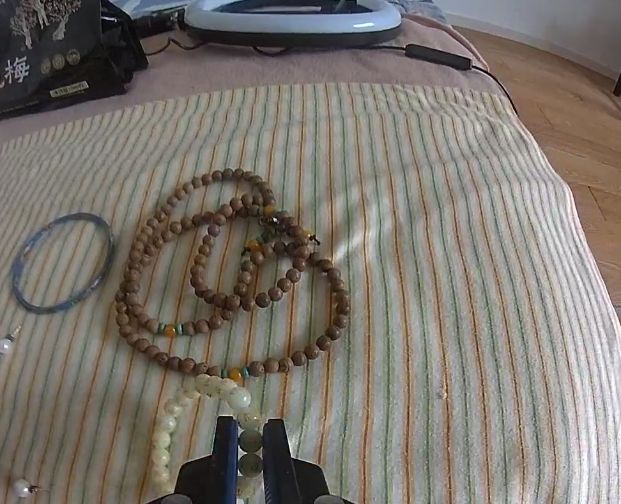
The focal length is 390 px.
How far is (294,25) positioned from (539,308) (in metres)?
0.31

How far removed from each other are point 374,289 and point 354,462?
0.271 feet

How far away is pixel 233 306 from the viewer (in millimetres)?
174

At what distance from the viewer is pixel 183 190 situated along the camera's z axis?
0.23 metres

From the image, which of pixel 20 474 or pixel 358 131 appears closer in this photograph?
pixel 20 474

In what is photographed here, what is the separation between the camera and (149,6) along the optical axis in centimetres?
59.9

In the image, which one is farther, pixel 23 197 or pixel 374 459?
pixel 23 197

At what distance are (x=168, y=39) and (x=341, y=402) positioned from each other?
0.45 meters

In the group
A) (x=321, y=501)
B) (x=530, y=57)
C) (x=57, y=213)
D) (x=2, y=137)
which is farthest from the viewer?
(x=530, y=57)

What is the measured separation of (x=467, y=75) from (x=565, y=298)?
261 millimetres

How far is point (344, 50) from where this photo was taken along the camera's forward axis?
14.45 inches

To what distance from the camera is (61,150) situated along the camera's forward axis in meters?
0.27

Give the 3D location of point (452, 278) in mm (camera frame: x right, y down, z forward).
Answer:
(74, 11, 195)

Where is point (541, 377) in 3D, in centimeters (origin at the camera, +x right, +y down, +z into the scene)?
(11.7, 5.4, 16.4)

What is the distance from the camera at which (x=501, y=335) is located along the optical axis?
17.7 centimetres

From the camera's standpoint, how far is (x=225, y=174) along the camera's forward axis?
9.15 inches

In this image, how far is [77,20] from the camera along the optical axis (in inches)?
10.80

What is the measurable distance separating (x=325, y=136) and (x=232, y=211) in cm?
9.1

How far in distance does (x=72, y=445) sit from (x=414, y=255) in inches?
7.62

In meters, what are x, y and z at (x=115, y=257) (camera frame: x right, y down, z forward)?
(-0.109, 0.000, 0.202)

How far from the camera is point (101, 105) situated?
1.052 feet

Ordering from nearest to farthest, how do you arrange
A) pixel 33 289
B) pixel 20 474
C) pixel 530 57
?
1. pixel 20 474
2. pixel 33 289
3. pixel 530 57

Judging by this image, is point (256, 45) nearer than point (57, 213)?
No
